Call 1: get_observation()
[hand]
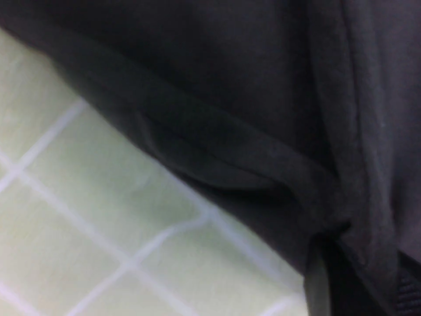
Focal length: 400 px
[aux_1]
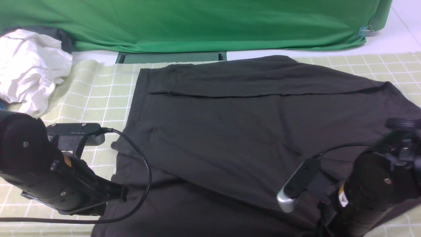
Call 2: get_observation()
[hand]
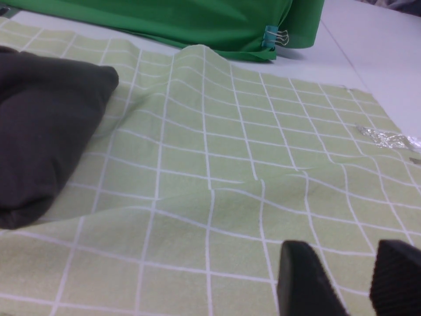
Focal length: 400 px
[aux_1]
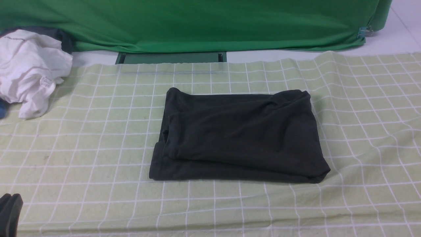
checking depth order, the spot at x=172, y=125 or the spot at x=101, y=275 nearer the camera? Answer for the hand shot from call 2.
spot at x=101, y=275
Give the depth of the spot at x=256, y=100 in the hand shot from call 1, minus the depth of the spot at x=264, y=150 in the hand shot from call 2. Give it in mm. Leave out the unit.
-315
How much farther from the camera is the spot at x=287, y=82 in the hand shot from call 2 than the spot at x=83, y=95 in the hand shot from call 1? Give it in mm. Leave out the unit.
490
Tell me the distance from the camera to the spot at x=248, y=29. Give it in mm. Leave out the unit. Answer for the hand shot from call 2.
647
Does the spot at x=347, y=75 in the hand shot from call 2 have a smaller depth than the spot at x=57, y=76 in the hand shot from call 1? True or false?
false
